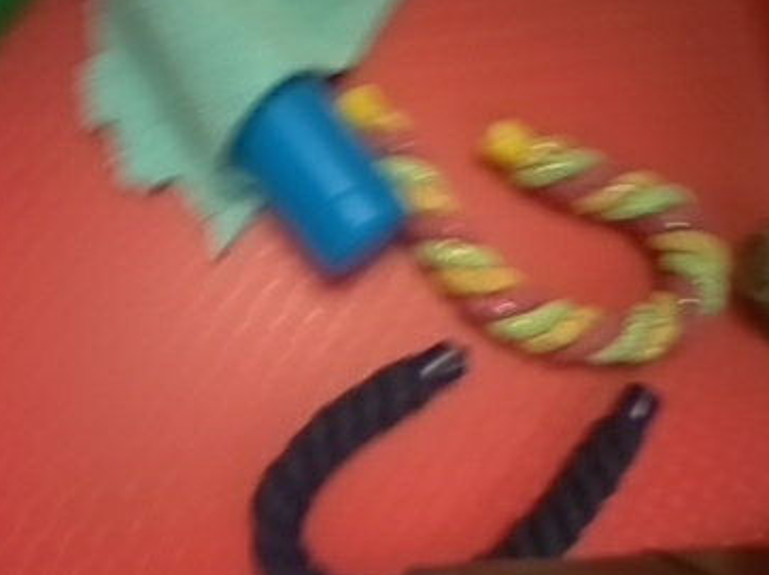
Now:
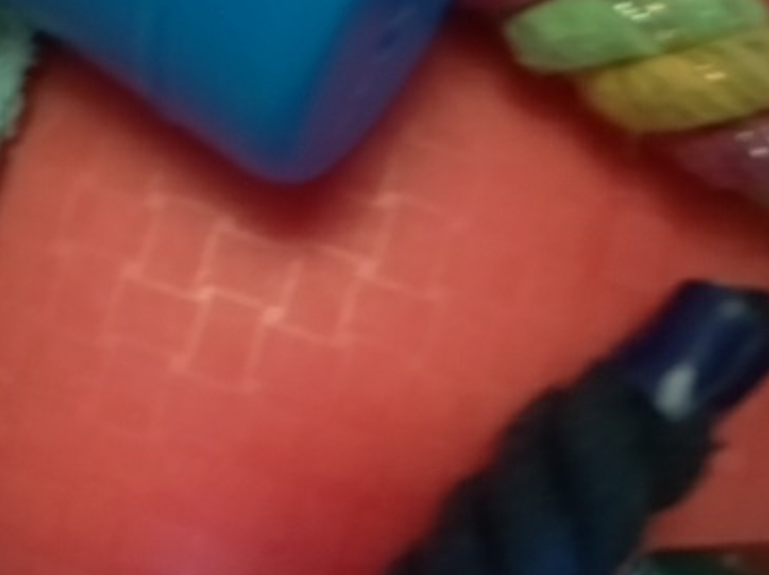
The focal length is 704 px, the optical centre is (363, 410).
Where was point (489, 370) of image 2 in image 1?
[383, 352]
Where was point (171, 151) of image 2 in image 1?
[297, 249]
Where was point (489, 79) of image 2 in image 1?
[405, 259]
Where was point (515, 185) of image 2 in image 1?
[409, 293]
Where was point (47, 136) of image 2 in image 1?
[257, 231]
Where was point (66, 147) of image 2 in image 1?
[262, 236]
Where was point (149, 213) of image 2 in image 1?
[284, 267]
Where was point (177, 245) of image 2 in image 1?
[290, 280]
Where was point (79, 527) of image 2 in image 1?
[230, 365]
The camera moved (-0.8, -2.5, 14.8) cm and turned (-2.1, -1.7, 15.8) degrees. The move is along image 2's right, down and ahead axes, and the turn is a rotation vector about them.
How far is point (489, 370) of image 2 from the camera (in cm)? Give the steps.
Match in image 1: (383, 352)
Lens distortion: small
With the camera's turn undone = (383, 352) rotated by (2.1, 1.7, -15.8) degrees = (384, 320)
Parallax in x = 384 − 489 = -105 px
Pixels from centre = 384 − 363 = 21 px
Depth = (focal length × move right − pixels from centre × move ahead) / parallax = (704 × (-0.8) − 21 × 14.8) / (-105) = (-563.2 − 310.8) / (-105) = -874 / (-105) = 8.3 cm
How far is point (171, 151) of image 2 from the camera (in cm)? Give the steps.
Match in image 1: (297, 249)
Lens distortion: small
With the camera's turn undone = (297, 249) rotated by (2.1, 1.7, -15.8) degrees = (272, 244)
Parallax in x = 272 − 171 = 101 px
Pixels from centre = 272 − 363 = -91 px
Depth = (focal length × move right − pixels from centre × move ahead) / parallax = (704 × (-0.8) − (-91) × 14.8) / 101 = (-563.2 − (-1346.8)) / 101 = 783.6 / 101 = 7.8 cm
